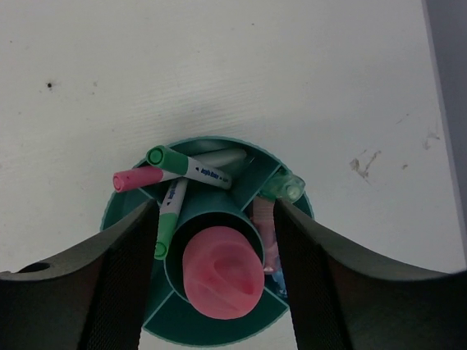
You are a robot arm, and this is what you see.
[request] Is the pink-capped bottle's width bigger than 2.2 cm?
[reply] yes
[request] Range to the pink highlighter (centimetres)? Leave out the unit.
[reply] 19.9
